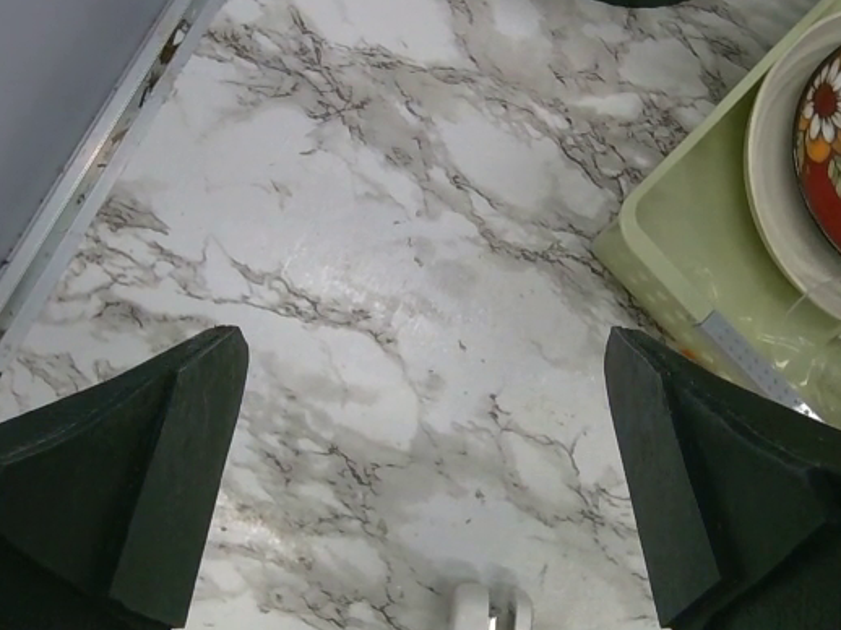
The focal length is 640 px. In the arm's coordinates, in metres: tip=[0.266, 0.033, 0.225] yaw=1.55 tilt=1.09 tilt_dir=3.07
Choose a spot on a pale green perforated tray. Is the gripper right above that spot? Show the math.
Pale green perforated tray: at (684, 247)
Going straight down, the gripper lands at: (401, 378)
Error right in the picture ≈ 0.169 m
Error up in the picture ≈ 0.079 m
Picture right, in the arm's axes = (cos(yaw), sin(yaw)) = (cos(1.55), sin(1.55)) = (0.021, 1.000)
Picture up, in the arm's axes = (-sin(yaw), cos(yaw)) = (-1.000, 0.021)
Move = error right · picture right + error up · picture up = 0.169 · (0.021, 1.000) + 0.079 · (-1.000, 0.021) = (-0.075, 0.171) m
Goal = tip + move = (0.266, 0.033) + (-0.075, 0.171) = (0.191, 0.204) m
Length of the move = √((-0.075)² + 0.171²) = 0.187 m
Lined up (within 0.02 m)? 0.187 ≥ 0.02, so no
